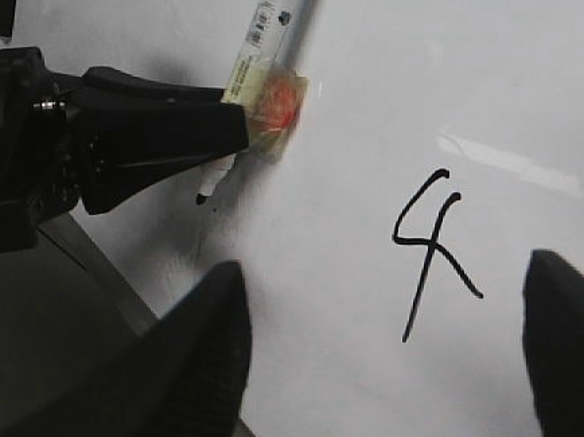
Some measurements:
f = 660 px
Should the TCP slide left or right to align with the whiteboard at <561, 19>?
Right.
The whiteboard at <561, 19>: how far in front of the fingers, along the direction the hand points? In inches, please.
Roughly 4.4 inches.
